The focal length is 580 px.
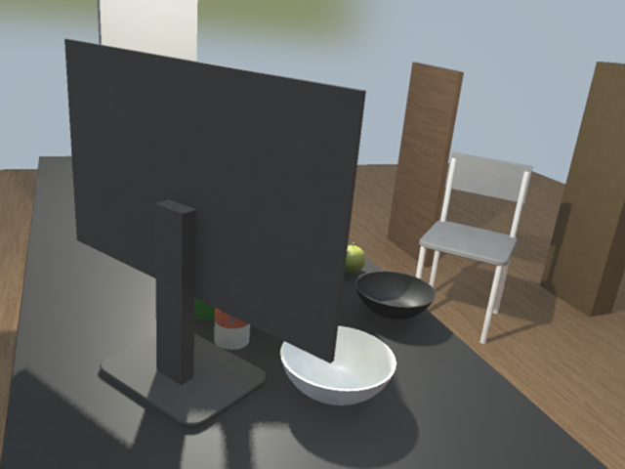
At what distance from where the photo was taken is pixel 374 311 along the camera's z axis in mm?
1109

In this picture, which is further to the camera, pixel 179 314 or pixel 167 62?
pixel 179 314

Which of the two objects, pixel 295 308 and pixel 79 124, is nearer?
pixel 295 308

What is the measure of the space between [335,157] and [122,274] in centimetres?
73.3

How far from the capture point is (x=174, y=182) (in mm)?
798

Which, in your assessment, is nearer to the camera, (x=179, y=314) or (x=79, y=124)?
(x=179, y=314)

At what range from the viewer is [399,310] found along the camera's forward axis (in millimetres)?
1075

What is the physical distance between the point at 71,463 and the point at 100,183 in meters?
0.41

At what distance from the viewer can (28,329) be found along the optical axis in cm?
98.0

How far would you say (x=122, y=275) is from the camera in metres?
1.20

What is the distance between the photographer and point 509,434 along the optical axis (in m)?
0.84

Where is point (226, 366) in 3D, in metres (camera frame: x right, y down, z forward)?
(-0.136, 0.209, 0.913)

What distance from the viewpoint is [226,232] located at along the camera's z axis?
0.76m

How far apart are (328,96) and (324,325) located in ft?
0.88

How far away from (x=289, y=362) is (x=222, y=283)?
0.636 ft

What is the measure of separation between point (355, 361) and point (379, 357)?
1.70 inches

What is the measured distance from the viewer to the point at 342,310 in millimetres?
1143

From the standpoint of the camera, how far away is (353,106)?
60.0 cm

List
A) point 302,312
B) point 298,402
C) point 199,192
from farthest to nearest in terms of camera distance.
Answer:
point 298,402, point 199,192, point 302,312

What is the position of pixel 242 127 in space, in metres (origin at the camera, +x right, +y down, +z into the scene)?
(-0.084, -0.129, 0.698)

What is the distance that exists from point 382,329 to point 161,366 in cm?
41.6

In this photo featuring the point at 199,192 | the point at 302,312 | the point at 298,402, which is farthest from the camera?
the point at 298,402

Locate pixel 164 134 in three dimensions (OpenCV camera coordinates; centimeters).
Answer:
(-20.1, -13.6, 78.6)
